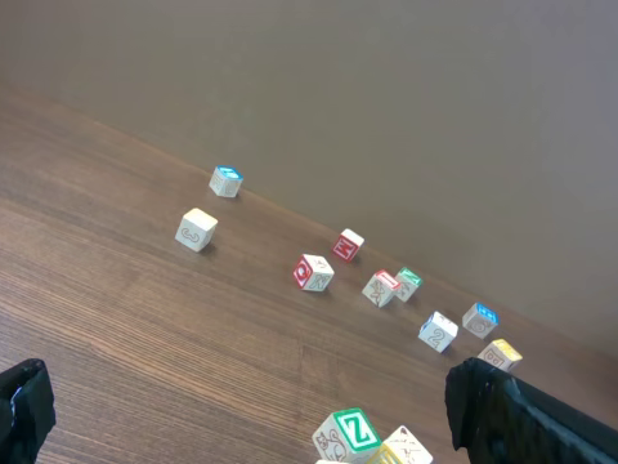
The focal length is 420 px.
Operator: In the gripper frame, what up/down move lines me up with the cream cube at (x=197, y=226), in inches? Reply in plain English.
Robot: The up/down move of the end effector in its own frame that lines it up with the cream cube at (x=197, y=226) is 4.4 inches down.
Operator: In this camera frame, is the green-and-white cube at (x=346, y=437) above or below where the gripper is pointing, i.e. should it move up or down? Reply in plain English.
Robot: Shift down, then it points at the green-and-white cube at (x=346, y=437).
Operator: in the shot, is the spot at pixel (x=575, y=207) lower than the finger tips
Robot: No.
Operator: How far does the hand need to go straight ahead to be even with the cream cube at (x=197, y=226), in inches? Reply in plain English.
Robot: 12.6 inches in the pointing direction.
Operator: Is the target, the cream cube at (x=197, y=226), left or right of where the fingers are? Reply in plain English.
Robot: It's left for the cream cube at (x=197, y=226).
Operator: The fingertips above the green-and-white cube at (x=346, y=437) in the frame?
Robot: Yes.
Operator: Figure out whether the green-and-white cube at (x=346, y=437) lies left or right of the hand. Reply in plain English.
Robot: From what I can see, right.
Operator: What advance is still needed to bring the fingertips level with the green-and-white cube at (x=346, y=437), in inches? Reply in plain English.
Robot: Looks like 4.8 inches.
